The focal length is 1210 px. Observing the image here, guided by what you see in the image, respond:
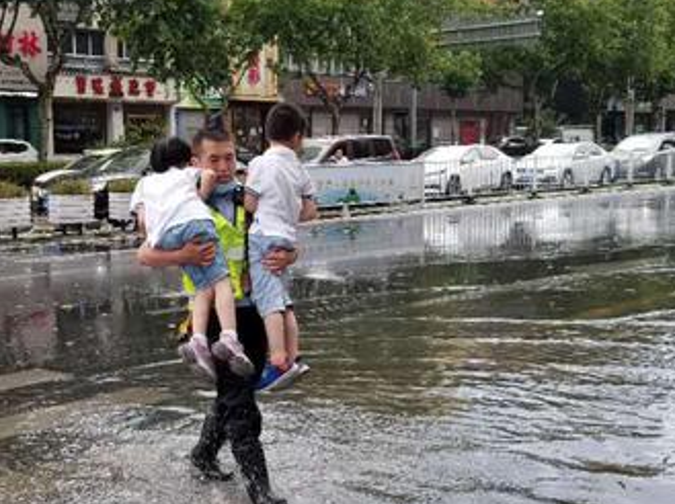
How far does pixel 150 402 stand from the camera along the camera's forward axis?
803 cm

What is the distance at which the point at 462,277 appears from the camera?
15.5m

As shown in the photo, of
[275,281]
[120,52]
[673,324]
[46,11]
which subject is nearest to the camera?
[275,281]

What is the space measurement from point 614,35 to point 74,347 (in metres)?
51.3

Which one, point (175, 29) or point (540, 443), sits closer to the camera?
point (540, 443)

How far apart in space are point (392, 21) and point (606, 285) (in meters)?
30.2

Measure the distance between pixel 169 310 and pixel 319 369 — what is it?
12.3 ft

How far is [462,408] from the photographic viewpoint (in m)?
7.79

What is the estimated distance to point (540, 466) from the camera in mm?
6412

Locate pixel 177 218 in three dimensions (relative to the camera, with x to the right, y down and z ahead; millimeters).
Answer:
(-734, -154, 5548)

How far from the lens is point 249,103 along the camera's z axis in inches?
2389

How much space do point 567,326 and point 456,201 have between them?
22.1m

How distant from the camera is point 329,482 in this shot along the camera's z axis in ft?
20.2

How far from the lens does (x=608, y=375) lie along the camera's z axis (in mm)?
8849

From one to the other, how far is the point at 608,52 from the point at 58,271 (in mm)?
45346

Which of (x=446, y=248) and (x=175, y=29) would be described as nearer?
(x=446, y=248)

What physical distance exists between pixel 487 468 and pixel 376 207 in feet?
76.4

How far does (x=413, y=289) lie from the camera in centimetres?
1424

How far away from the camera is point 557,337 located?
420 inches

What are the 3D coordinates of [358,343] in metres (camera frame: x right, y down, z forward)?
(0.18, 0.79, 10.42)

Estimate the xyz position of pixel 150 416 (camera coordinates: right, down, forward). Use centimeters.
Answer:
(-118, 105, 761)

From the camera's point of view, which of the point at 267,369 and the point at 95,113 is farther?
the point at 95,113

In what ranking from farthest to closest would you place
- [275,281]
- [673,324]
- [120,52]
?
[120,52], [673,324], [275,281]
